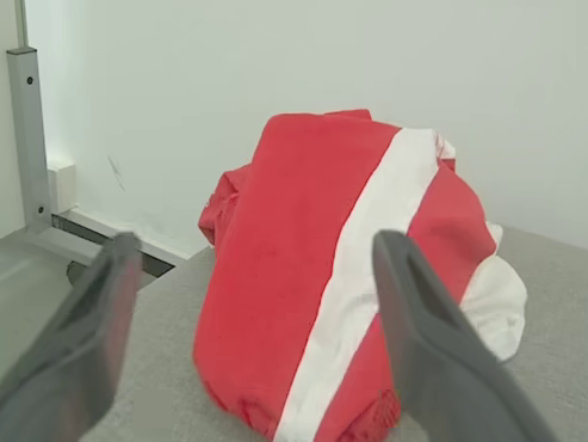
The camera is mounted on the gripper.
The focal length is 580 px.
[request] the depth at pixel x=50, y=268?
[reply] 96.5 centimeters
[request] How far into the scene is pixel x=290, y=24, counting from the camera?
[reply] 74.6 centimeters
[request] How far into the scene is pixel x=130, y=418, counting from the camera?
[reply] 28.7 centimeters
